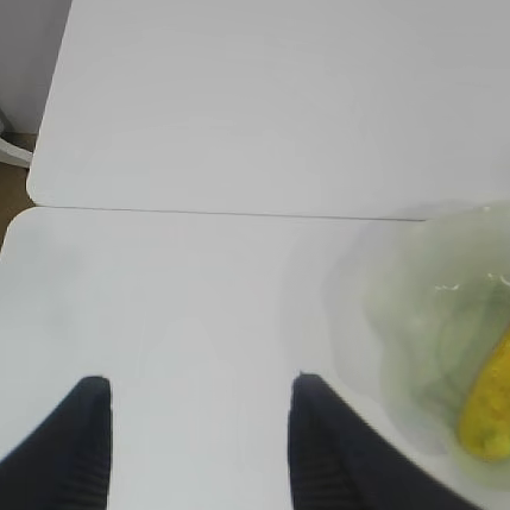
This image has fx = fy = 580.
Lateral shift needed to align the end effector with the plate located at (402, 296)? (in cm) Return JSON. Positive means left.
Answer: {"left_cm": -17.0}
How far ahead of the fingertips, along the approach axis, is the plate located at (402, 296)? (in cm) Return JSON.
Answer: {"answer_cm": 33.9}
